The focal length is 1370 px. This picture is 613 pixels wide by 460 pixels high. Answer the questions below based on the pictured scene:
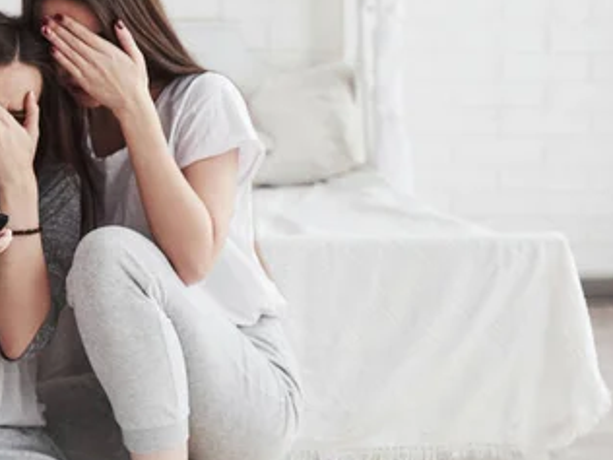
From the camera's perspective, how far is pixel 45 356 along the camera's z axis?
205 cm

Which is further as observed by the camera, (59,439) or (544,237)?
(544,237)

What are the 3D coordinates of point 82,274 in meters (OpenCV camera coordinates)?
(-0.29, 0.06, 1.80)

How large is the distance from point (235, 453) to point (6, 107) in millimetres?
576

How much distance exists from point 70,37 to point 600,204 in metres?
3.00

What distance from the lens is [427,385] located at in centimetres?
239

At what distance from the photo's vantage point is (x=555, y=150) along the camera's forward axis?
449 centimetres

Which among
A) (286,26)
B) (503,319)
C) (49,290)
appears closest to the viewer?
(49,290)

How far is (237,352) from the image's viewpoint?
191cm

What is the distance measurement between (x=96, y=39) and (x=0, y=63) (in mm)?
134

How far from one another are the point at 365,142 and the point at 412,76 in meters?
0.47

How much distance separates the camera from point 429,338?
2.38 meters

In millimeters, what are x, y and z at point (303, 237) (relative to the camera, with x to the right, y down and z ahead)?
(-5, 13, 2380)

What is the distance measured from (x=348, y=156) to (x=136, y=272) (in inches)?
85.6

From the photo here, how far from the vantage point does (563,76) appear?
4474 millimetres

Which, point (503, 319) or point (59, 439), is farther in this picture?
point (503, 319)

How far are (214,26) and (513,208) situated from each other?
113 cm

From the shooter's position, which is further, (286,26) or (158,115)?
(286,26)

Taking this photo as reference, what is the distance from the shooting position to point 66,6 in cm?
187

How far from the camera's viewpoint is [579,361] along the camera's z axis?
2.41 metres

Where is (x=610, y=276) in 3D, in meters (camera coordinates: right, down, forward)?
(0.99, 0.15, 4.50)

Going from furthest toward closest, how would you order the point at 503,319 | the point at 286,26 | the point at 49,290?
the point at 286,26 → the point at 503,319 → the point at 49,290

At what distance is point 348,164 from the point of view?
12.9ft
